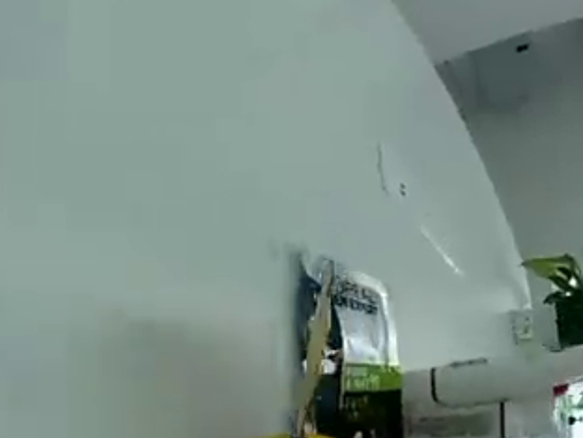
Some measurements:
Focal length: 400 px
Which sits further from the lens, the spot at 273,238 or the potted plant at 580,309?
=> The potted plant at 580,309
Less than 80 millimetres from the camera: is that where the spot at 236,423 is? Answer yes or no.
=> No
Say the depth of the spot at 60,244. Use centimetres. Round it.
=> 12 centimetres
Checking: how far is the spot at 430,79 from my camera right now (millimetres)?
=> 789 millimetres
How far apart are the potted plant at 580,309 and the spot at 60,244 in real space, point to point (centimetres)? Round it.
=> 110 centimetres
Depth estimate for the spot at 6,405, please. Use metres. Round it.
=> 0.08 metres
